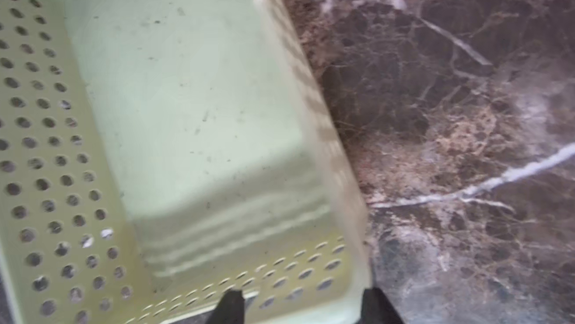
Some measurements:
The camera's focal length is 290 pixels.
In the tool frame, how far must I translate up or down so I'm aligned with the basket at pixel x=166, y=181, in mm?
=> The gripper should go 45 mm down.
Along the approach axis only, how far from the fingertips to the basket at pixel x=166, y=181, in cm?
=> Approx. 13.2 cm.
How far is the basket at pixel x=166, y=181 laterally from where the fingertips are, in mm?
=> I'd say 107 mm to the left.
